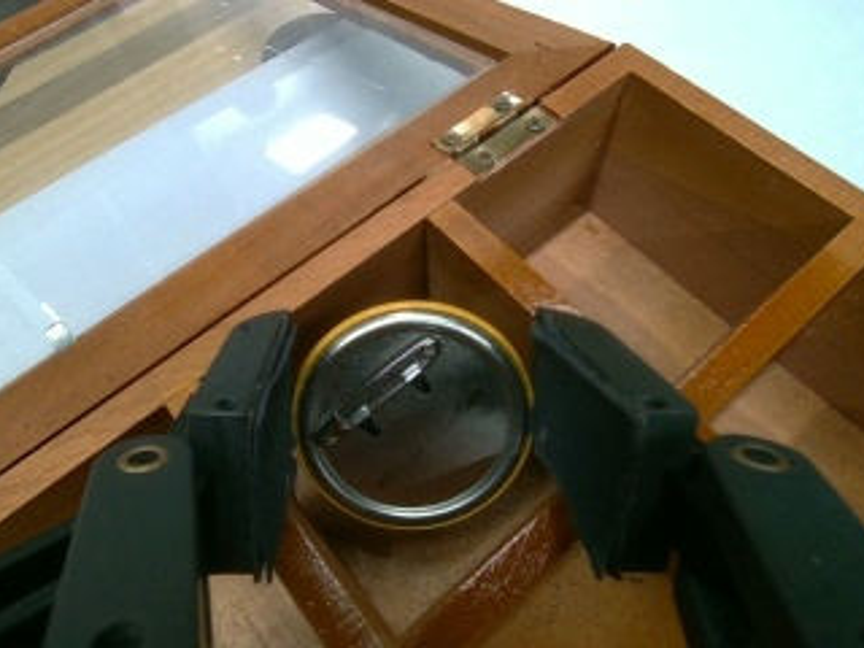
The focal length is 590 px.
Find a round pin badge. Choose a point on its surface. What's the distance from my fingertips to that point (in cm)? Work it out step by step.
Where the fingertips would meet: at (401, 363), depth ≈ 11.4 cm
Round pin badge: at (409, 411), depth ≈ 9.8 cm
Forward = object depth − fingertip depth = 9.8 − 11.4 = -1.6 cm
Right of the fingertips ≈ 0.0 cm
Down from the fingertips ≈ 0.7 cm
Distance = √(forward² + right² + down²) = √((-1.6)² + 0.0² + 0.7²) = 1.7 cm
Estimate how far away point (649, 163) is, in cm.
14.9
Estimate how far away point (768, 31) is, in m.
0.213
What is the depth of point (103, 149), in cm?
20.5
